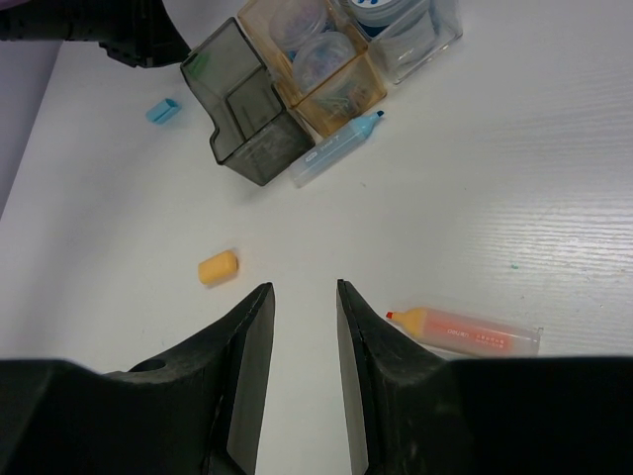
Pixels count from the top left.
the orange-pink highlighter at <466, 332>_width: 26mm
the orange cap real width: 24mm
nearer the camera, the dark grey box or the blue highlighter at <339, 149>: The blue highlighter
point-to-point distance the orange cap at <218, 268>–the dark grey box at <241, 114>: 186mm
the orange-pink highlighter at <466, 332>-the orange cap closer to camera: The orange-pink highlighter
